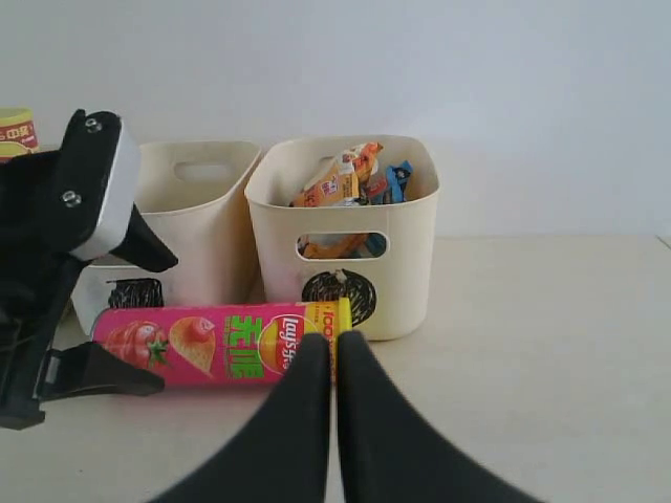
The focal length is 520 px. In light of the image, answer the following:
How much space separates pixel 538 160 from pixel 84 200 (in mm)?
551

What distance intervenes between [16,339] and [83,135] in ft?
0.294

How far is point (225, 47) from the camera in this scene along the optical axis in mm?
603

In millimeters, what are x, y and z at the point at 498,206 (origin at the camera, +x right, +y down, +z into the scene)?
(211, -30, 662)

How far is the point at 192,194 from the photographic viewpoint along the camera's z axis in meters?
0.668

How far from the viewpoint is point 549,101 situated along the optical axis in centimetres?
60.0

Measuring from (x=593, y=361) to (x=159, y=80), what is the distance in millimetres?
553

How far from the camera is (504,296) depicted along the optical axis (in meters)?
0.550

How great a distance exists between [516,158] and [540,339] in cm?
24.4

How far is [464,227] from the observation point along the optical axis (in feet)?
2.224

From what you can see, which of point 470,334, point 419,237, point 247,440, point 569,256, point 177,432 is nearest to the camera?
point 247,440

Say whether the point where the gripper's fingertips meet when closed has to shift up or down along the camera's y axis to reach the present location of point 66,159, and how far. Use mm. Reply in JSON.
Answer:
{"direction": "up", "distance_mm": 62}

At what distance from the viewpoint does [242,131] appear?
25.42 inches

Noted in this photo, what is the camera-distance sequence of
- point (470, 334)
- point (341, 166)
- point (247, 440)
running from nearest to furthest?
point (247, 440) → point (470, 334) → point (341, 166)

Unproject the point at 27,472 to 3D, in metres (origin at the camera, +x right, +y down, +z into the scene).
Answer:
(-0.218, 0.172, 0.370)

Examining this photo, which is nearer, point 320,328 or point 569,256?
point 320,328

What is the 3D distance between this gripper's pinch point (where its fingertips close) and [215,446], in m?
0.305

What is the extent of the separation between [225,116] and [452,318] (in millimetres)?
361

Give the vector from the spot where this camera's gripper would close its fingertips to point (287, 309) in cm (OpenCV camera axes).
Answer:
(-3.7, 3.2, 29.8)

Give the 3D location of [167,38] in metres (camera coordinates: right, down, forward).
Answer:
(-0.193, -0.223, 0.604)

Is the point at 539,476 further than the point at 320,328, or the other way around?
the point at 320,328

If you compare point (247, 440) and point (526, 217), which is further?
point (526, 217)

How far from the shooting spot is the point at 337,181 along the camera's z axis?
0.547 metres

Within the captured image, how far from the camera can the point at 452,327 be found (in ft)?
1.649

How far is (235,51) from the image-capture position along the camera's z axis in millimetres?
605

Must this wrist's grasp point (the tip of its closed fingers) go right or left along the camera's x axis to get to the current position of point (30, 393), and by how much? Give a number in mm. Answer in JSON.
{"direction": "left", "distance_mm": 121}

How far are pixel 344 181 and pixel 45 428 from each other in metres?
0.335
